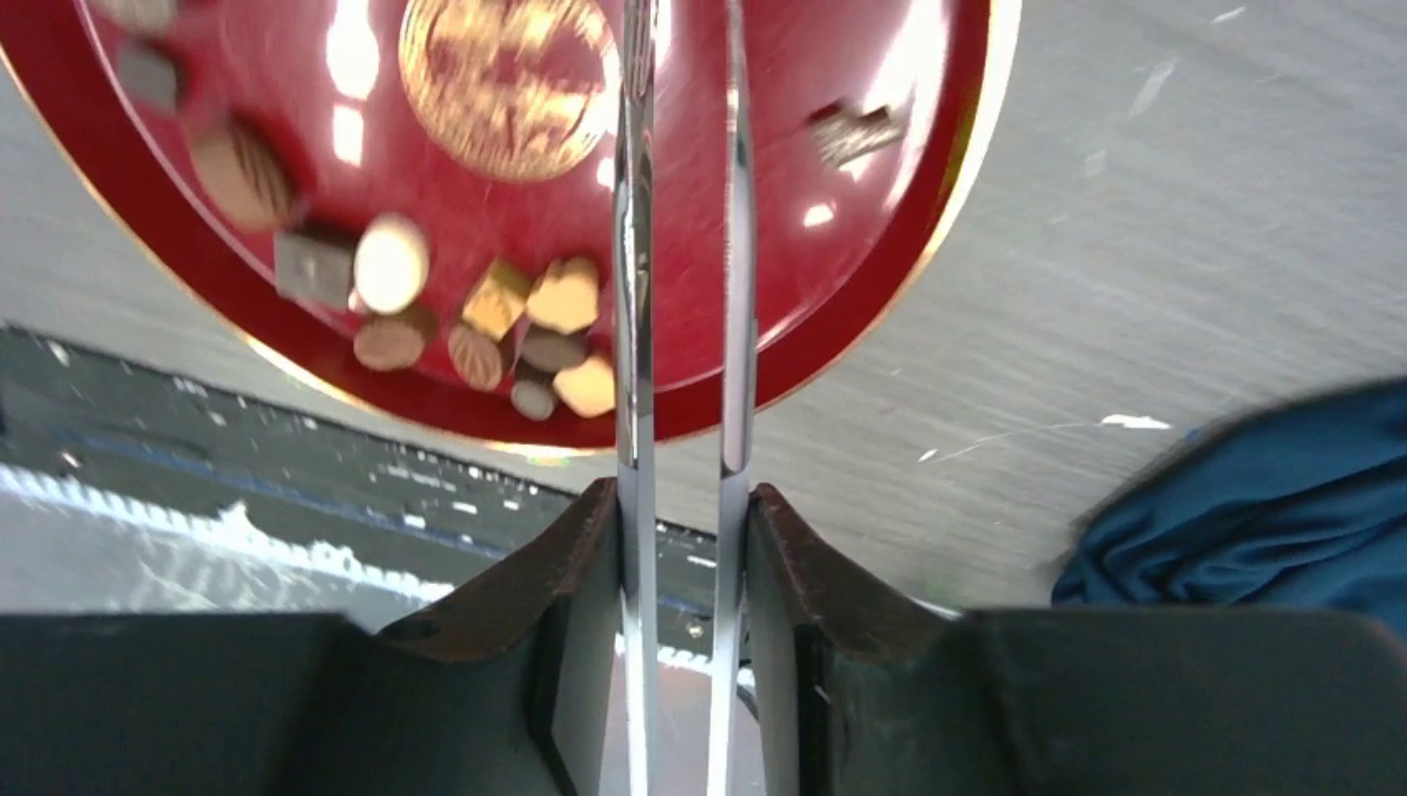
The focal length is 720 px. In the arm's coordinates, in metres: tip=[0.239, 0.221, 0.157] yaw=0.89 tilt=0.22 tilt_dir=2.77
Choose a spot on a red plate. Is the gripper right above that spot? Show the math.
Red plate: at (397, 141)
Where the gripper would land: (712, 214)
Error right in the picture ≈ -0.112 m
Error up in the picture ≈ 0.025 m
Picture right, in the arm's axes = (cos(yaw), sin(yaw)) = (cos(0.89), sin(0.89)) = (0.629, 0.777)
Picture up, in the arm's axes = (-sin(yaw), cos(yaw)) = (-0.777, 0.629)
Move = error right × picture right + error up × picture up = -0.112 × (0.629, 0.777) + 0.025 × (-0.777, 0.629) = (-0.090, -0.071) m
Goal = tip + move = (0.239, 0.221) + (-0.090, -0.071) = (0.149, 0.150) m
Distance to move = √((-0.090)² + (-0.071)²) = 0.115 m
Lined up (within 0.02 m)? 0.115 ≥ 0.02, so no
